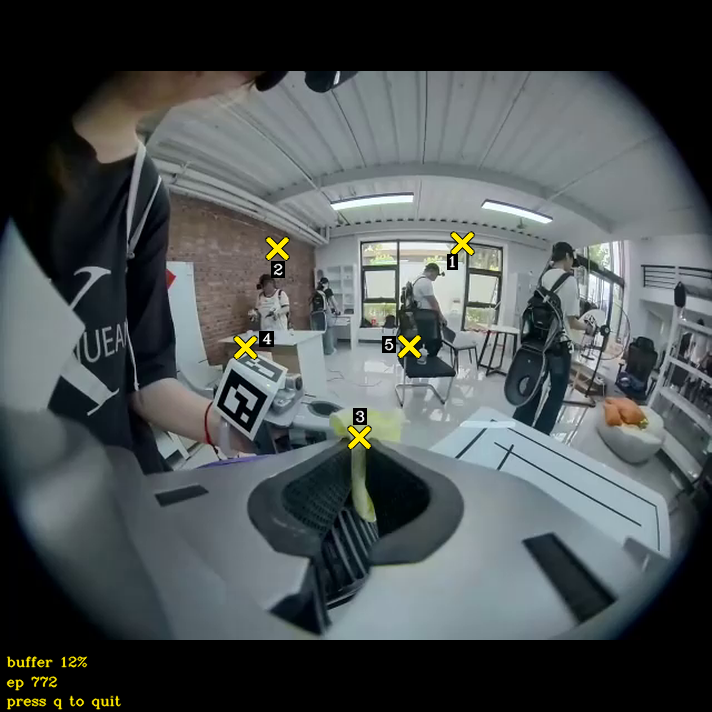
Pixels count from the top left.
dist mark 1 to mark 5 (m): 3.29
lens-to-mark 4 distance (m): 1.59
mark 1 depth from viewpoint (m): 2.99
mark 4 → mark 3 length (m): 1.94
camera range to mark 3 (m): 0.10
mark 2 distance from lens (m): 2.55
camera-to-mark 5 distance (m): 1.68
